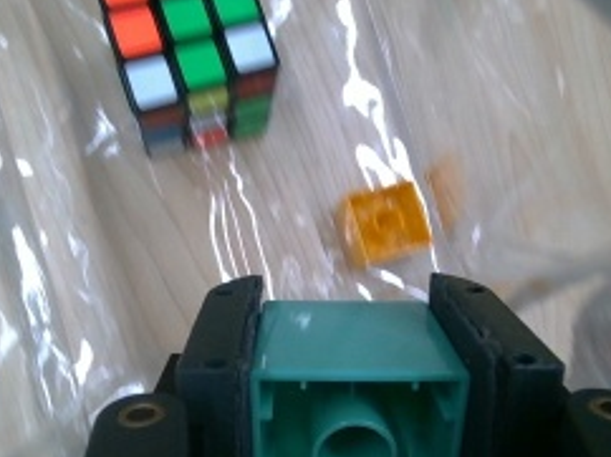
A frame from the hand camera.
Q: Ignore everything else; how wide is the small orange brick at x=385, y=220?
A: The span of the small orange brick at x=385, y=220 from edge to edge is 3.7 cm.
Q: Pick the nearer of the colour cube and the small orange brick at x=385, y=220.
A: Checking the colour cube against the small orange brick at x=385, y=220, the one with less depth is the colour cube.
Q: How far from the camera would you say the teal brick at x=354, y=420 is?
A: By my estimate, the teal brick at x=354, y=420 is 8.5 cm from the camera.
